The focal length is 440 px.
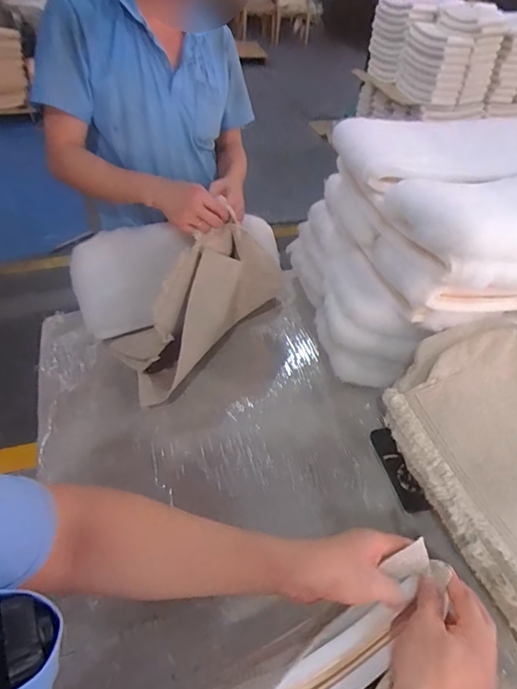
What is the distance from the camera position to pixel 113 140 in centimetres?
96.2

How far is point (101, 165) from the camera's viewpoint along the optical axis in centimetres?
84.2

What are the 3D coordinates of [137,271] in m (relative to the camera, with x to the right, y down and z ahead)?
(-0.250, -0.152, 0.905)

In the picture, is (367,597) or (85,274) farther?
(85,274)

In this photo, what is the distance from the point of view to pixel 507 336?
732 mm

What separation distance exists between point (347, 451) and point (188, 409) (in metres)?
0.330

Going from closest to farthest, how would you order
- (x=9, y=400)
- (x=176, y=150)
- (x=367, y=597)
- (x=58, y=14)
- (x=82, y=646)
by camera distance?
1. (x=367, y=597)
2. (x=82, y=646)
3. (x=58, y=14)
4. (x=176, y=150)
5. (x=9, y=400)

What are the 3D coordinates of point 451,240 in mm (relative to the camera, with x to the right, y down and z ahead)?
(271, -145, 612)

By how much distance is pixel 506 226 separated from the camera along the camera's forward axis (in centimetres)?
66.4

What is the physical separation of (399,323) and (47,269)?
79.78 inches

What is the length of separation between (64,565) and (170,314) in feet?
1.606

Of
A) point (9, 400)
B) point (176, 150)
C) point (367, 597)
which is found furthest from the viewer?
point (9, 400)

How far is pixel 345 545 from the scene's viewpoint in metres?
0.429

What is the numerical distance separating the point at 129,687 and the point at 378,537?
1.321 feet

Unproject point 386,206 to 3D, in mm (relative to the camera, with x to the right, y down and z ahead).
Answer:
(221, -239, 755)

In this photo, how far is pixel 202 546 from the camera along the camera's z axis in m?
0.417

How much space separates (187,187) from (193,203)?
31 mm

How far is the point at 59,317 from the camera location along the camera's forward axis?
1064mm

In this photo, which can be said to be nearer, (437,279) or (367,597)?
(367,597)

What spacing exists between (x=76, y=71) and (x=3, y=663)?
3.055ft

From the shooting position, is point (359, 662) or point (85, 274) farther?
point (85, 274)

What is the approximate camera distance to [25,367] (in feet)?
6.460

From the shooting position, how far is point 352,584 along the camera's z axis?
412 millimetres
